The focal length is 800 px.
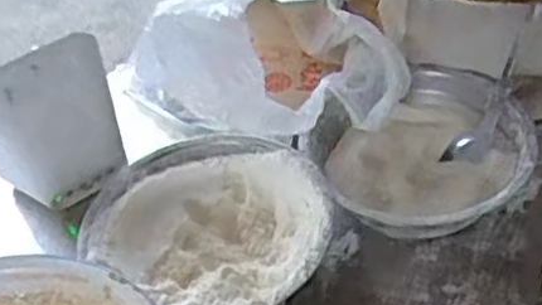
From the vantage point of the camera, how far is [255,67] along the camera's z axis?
54.0 centimetres

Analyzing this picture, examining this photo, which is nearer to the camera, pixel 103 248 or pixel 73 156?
pixel 103 248

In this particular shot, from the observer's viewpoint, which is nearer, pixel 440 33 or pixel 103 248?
pixel 103 248

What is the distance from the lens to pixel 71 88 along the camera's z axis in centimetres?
64.8

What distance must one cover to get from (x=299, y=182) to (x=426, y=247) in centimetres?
11.6

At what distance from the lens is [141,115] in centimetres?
80.3

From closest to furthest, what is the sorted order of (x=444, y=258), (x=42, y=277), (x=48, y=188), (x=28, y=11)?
(x=42, y=277) < (x=444, y=258) < (x=48, y=188) < (x=28, y=11)

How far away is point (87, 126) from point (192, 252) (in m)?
0.14

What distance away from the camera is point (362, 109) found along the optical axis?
2.196ft

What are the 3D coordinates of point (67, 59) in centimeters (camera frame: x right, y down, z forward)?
(-15.9, -7.2, 63.8)

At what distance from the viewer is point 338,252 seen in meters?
0.64

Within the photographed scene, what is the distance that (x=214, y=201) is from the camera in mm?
653

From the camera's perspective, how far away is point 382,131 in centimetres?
68.5

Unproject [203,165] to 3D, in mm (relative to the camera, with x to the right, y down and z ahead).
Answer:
(-55, 11, 664)

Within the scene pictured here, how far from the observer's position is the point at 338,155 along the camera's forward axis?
0.67m

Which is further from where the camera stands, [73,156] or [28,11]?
[28,11]

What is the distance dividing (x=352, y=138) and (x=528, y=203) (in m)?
0.16

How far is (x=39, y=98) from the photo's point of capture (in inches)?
25.06

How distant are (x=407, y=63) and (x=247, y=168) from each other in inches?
6.89

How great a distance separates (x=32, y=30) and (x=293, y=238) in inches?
71.34

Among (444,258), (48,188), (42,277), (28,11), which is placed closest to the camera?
(42,277)

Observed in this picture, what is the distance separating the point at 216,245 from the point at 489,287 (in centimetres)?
21.7

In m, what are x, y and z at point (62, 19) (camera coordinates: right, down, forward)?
(-0.576, -0.368, 2.262)
